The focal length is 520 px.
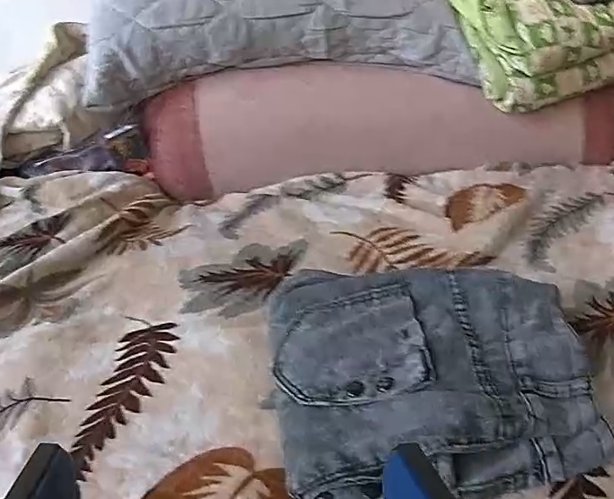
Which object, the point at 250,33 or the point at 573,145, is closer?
the point at 250,33

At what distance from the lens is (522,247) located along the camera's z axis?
0.59m

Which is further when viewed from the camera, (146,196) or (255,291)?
(146,196)

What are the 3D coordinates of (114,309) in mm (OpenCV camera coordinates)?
(-209, 64, 537)

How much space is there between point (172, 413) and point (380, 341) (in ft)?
0.60

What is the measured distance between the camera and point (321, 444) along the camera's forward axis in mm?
335

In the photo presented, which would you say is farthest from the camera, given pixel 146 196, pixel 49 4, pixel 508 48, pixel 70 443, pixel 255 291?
pixel 49 4

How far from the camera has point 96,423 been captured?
39.9cm

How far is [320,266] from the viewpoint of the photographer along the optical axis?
0.58 meters

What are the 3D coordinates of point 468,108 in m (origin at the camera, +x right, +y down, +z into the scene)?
(0.252, -0.219, 0.755)

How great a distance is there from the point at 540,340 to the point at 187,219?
0.50m

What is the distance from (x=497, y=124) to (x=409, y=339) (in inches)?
19.68

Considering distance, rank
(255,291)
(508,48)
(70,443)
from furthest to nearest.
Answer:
(508,48), (255,291), (70,443)

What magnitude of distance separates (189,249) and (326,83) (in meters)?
0.33

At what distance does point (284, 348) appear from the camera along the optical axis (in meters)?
0.43

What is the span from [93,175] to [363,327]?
53.6cm

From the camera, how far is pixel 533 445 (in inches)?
12.79

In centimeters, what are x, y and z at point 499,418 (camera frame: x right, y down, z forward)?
(13.5, 11.0, 32.6)

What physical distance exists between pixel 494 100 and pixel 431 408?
0.55 metres

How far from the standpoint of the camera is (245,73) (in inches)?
29.90

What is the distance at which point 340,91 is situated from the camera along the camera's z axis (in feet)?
2.48

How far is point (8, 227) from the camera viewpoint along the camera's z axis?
0.70 meters

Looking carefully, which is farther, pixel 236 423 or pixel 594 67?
pixel 594 67
